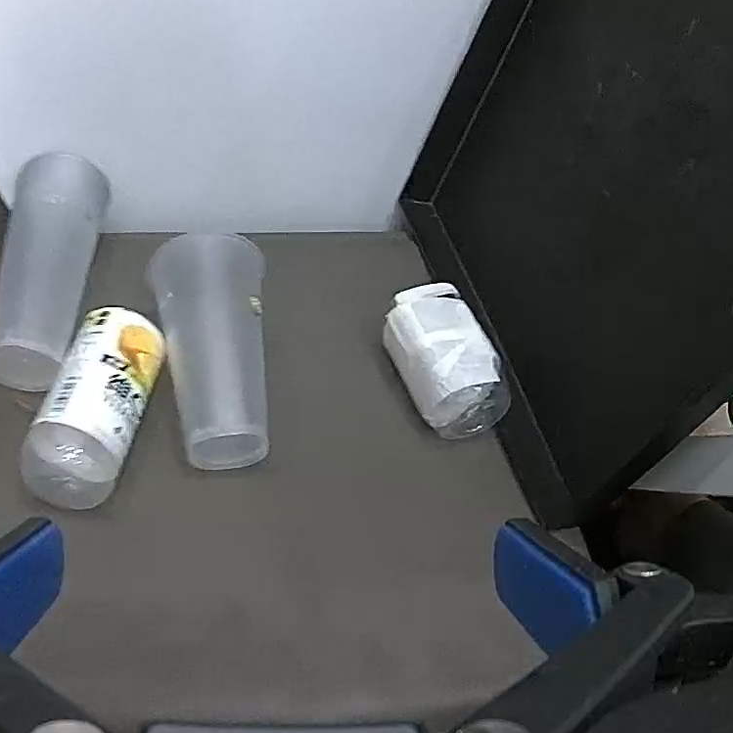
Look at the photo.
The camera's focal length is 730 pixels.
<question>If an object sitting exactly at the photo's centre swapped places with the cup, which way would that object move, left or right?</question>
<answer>left</answer>
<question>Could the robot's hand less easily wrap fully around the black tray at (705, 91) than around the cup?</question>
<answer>yes</answer>
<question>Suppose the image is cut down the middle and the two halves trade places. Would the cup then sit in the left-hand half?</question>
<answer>no</answer>
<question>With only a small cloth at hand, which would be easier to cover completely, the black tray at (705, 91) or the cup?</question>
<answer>the cup</answer>
